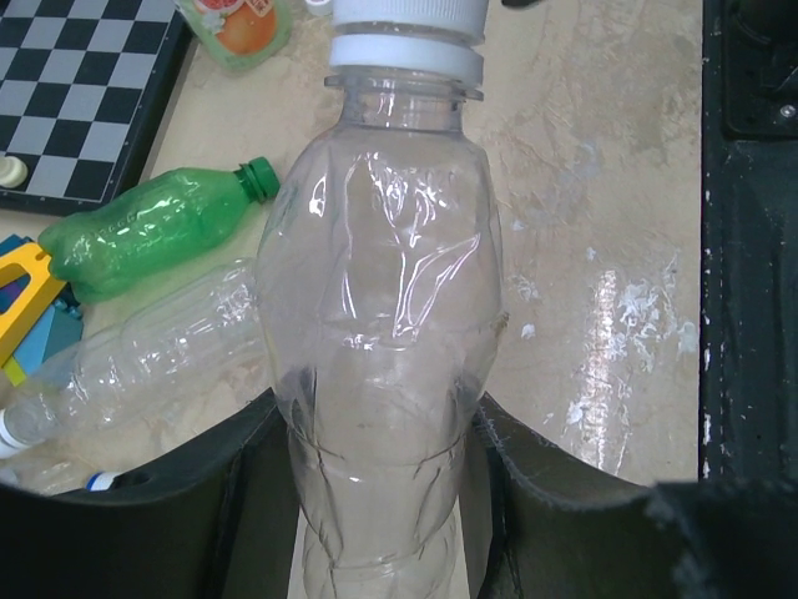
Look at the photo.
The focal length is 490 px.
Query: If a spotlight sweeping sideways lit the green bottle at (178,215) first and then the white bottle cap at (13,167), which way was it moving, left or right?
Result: Left.
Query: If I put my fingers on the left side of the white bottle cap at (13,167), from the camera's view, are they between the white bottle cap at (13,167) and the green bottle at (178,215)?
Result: No.
